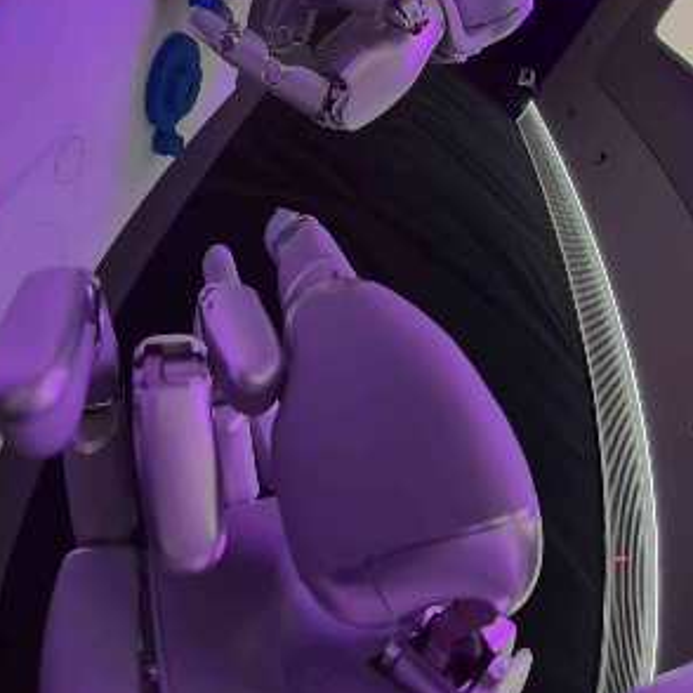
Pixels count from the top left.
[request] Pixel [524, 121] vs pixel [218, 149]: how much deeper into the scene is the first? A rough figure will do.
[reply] 2151 mm
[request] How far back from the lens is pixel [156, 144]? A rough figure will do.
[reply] 196 mm
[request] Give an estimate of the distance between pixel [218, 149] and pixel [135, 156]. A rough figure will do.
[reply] 232 mm
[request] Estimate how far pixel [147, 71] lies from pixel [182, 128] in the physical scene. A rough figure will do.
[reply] 96 mm
